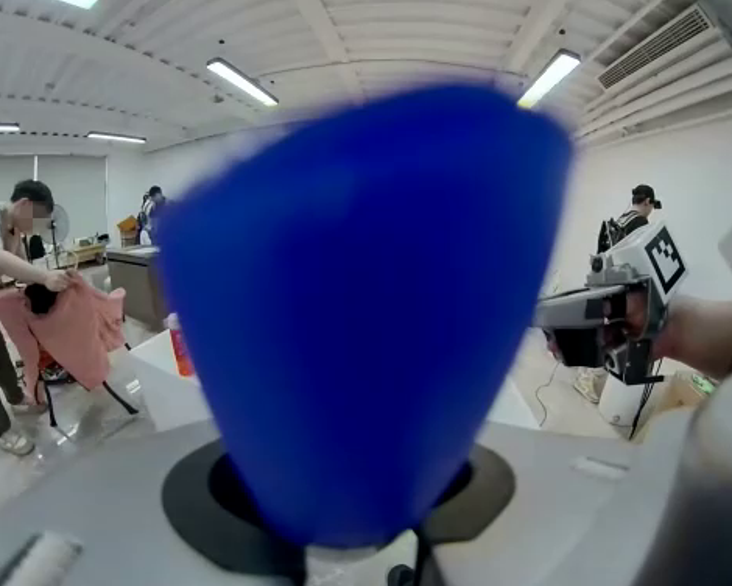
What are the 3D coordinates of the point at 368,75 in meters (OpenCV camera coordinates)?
(0.105, -2.770, 2.348)

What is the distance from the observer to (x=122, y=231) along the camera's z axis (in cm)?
356.8

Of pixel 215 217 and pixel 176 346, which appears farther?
pixel 176 346

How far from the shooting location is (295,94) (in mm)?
2769

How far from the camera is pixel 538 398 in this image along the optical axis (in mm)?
1656

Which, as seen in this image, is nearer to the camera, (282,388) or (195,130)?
(282,388)

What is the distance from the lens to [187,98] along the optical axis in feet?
7.519

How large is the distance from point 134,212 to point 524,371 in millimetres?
7591

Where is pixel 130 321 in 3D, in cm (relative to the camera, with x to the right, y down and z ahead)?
(-231.9, 30.6, 165.2)

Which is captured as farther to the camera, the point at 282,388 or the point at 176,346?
the point at 176,346

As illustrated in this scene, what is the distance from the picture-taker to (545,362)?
220.0 centimetres

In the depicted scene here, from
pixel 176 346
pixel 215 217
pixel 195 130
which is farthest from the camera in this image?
pixel 195 130

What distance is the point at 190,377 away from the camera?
629 mm

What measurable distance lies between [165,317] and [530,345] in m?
3.861

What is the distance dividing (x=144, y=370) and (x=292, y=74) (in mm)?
3496

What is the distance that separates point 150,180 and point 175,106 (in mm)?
2498

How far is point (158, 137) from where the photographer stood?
10.814ft

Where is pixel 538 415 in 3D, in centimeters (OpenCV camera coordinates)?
(131.6, 91.7, 148.4)

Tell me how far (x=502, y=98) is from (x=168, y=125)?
225.13 inches

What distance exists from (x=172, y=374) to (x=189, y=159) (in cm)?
535.4

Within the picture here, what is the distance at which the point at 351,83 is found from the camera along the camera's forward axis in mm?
2531

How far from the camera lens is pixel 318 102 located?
10.094 feet

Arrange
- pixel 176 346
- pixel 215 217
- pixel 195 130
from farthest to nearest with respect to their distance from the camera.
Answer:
pixel 195 130
pixel 176 346
pixel 215 217
